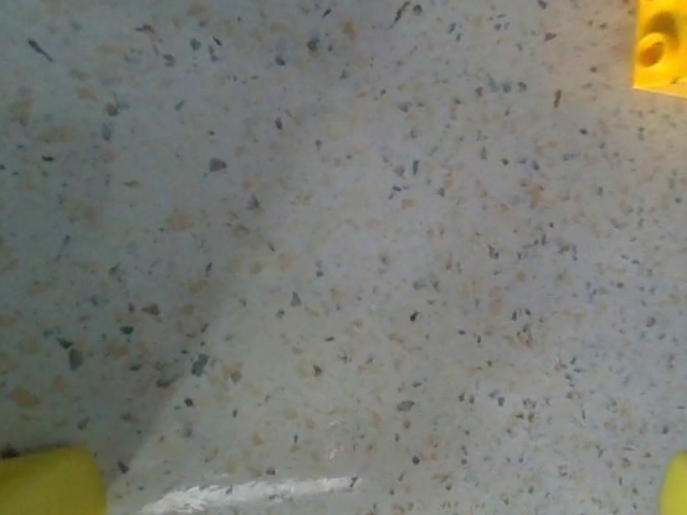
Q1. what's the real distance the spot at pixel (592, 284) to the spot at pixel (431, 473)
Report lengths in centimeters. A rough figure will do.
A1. They're about 7cm apart.

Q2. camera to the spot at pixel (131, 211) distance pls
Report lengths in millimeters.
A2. Roughly 94mm from the viewpoint.

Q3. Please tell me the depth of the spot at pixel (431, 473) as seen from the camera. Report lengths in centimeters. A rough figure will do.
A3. It's about 13cm away.

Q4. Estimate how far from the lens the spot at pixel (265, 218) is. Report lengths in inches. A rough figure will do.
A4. Roughly 4in from the viewpoint.

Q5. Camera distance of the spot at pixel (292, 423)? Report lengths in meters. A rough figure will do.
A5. 0.11m from the camera.

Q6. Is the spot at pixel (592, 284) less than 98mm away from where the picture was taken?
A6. Nope

